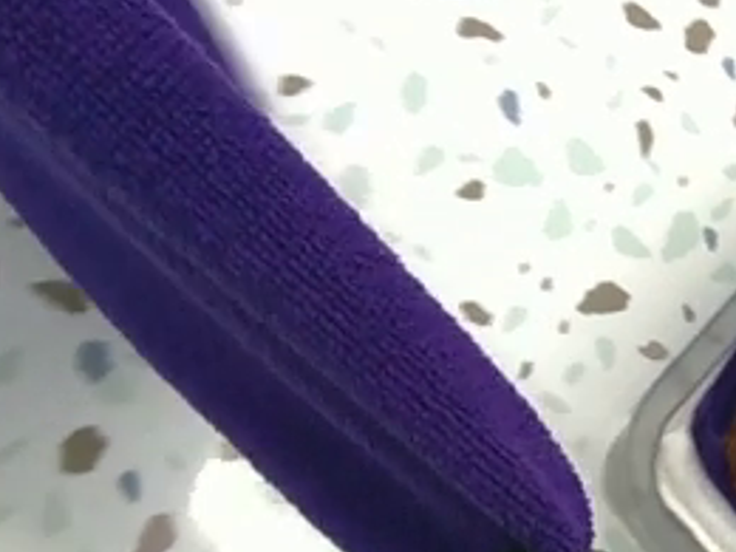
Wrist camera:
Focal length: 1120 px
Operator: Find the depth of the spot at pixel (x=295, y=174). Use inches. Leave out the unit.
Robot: 5.1
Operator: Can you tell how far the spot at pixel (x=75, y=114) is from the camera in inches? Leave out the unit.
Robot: 5.2
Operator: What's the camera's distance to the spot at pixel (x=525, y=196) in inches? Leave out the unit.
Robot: 19.0
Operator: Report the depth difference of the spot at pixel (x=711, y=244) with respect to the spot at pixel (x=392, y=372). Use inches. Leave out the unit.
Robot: 14.6
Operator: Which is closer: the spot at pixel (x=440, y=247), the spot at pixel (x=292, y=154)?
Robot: spot at pixel (x=292, y=154)
